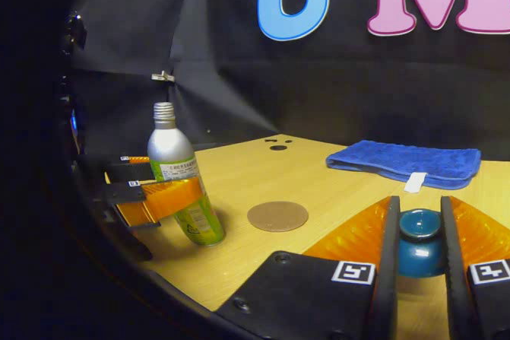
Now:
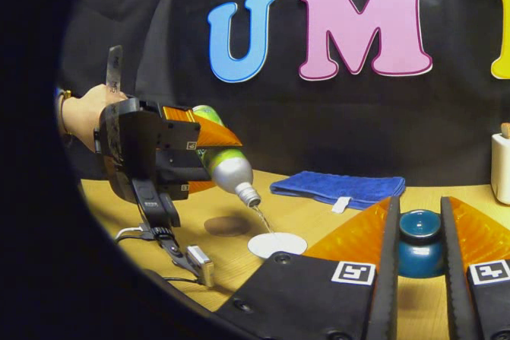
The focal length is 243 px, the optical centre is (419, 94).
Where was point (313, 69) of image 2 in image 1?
[385, 23]
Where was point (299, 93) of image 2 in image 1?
[366, 52]
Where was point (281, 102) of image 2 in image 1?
[344, 61]
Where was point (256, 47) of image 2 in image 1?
[315, 1]
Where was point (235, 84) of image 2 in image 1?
[289, 43]
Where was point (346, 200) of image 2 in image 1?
[421, 176]
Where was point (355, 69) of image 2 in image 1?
[436, 24]
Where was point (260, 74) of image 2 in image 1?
[319, 29]
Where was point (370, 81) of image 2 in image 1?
[453, 39]
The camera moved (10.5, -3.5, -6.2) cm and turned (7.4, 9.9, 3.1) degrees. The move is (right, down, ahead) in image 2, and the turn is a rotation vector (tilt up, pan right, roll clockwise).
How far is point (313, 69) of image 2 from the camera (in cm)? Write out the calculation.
Match in image 1: (385, 23)
Lens distortion: too large to triangulate
Estimated depth: about 62.9 cm
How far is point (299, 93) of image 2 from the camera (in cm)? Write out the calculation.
Match in image 1: (366, 52)
Lens distortion: too large to triangulate
Estimated depth: about 64.1 cm
